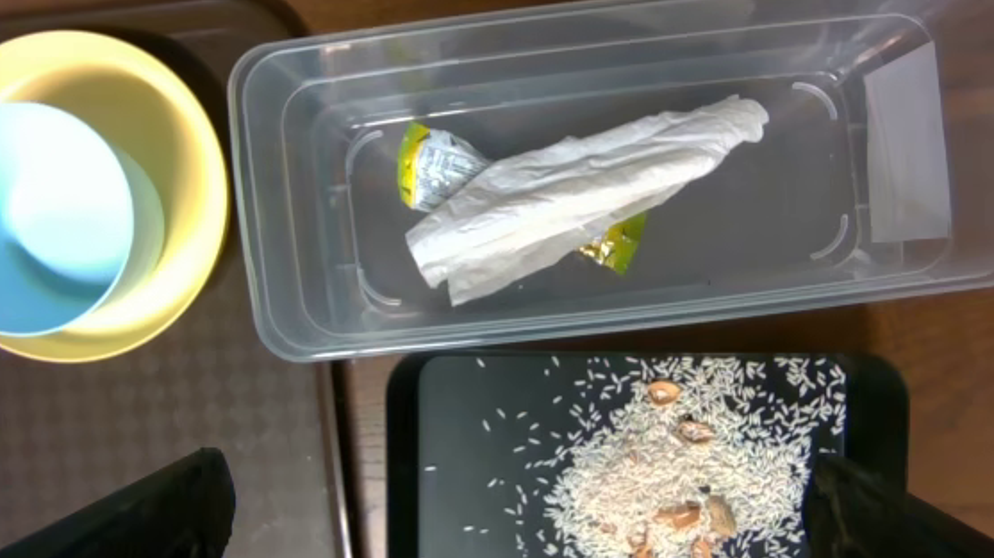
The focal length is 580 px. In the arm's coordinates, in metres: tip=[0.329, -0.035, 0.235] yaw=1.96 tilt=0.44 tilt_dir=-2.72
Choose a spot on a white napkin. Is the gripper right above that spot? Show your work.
White napkin: pixel (568, 168)
Going straight down, the gripper lands at: (519, 355)
Offset right in the picture ≈ 0.025 m
Offset up in the picture ≈ 0.101 m
Picture right, in the arm's axes = (cos(yaw), sin(yaw)) = (cos(1.96), sin(1.96)) = (-0.379, 0.925)
Picture up, in the arm's axes = (-sin(yaw), cos(yaw)) = (-0.925, -0.379)
Move = offset right × picture right + offset up × picture up = 0.025 × (-0.379, 0.925) + 0.101 × (-0.925, -0.379) = (-0.103, -0.015) m
New position = tip + move = (0.329, -0.035) + (-0.103, -0.015) = (0.226, -0.050) m
Length of the move = √((-0.103)² + (-0.015)²) = 0.104 m
Lined up (within 0.02 m)? 0.104 ≥ 0.02, so no
